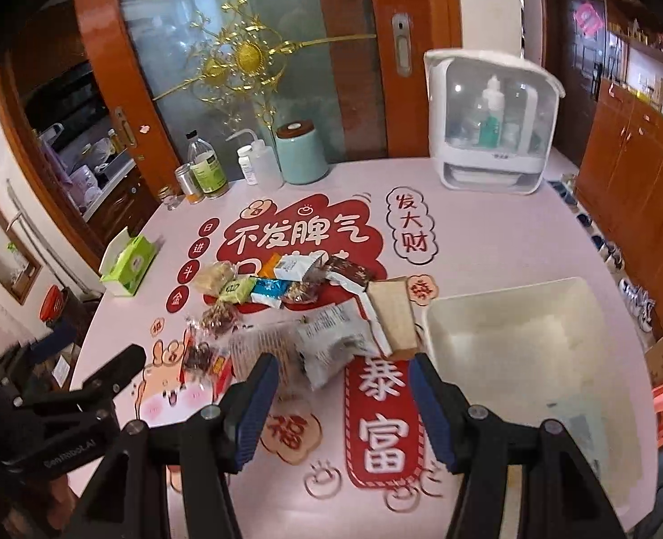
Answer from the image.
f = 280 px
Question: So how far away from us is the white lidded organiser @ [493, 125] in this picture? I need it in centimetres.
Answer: 42.0cm

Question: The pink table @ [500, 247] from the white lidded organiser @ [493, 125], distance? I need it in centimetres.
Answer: 24.9cm

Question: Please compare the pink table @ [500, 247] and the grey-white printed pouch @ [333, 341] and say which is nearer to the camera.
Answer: The grey-white printed pouch

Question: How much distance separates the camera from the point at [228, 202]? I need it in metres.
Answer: 0.655m

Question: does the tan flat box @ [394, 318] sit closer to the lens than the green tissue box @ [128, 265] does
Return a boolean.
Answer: True

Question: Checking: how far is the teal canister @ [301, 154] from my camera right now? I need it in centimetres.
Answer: 57.6cm

